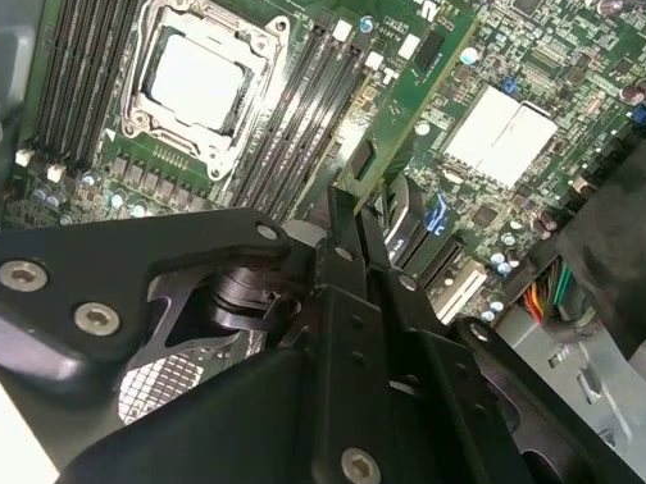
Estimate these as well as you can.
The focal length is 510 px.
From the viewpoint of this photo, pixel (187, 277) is 9.8 cm away.
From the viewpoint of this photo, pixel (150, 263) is 8.9 cm away.
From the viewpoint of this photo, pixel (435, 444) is 8.5 cm away.
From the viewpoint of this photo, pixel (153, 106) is 28.3 cm away.
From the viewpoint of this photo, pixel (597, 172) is 28.0 cm away.
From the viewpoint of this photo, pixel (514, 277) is 31.4 cm away.
